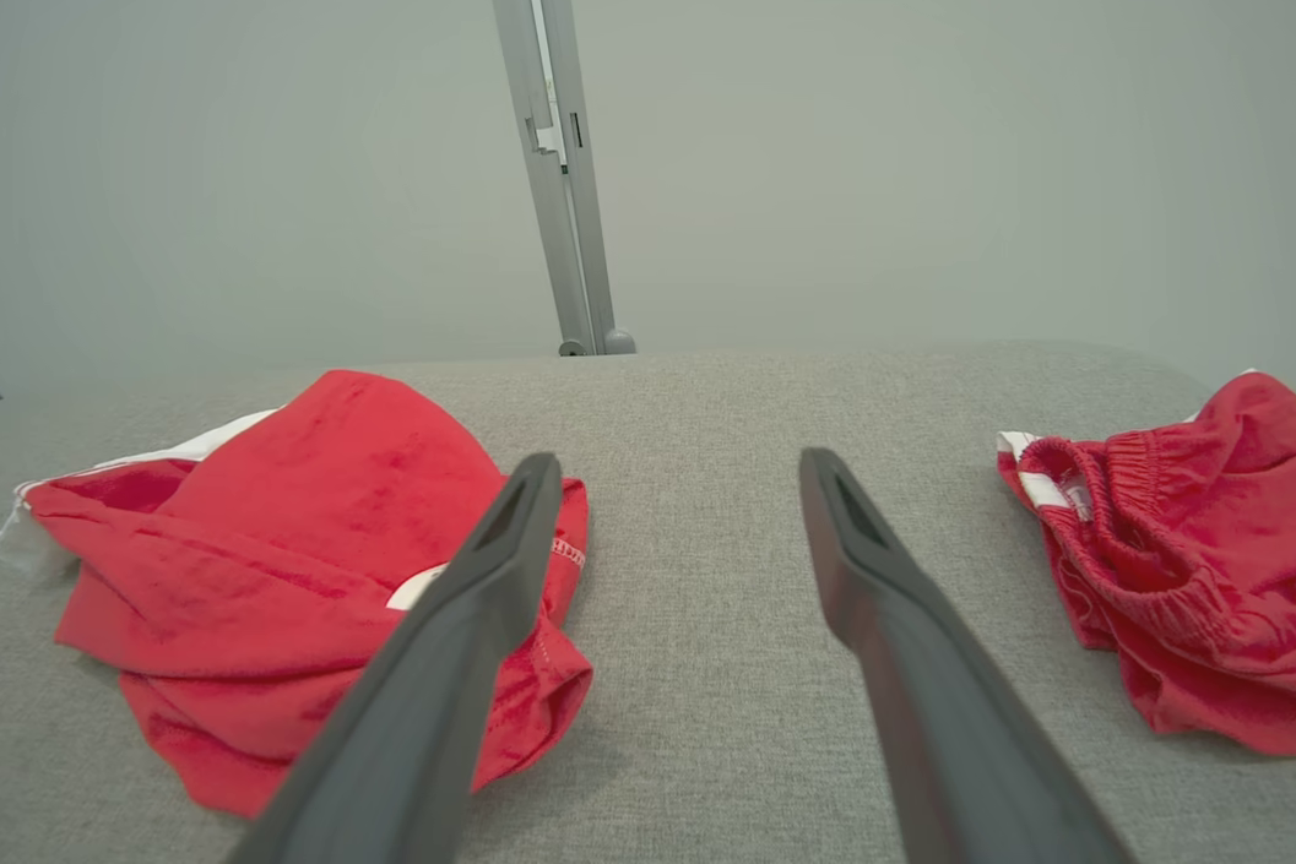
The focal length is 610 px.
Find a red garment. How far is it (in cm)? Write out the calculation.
Position in the image: (1166, 492)
Opposite edges: (1195, 422), (1277, 754)
Apparent size = sqrt((1277 - 1195)**2 + (754 - 422)**2) = 342 px
Physical size ~ 12.3 cm
Distance = focal length * physical size / apparent size = 610 * 12.3 / 342 = 21.9 cm
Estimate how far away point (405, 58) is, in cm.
62.5
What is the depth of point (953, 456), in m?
0.329
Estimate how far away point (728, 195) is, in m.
0.685
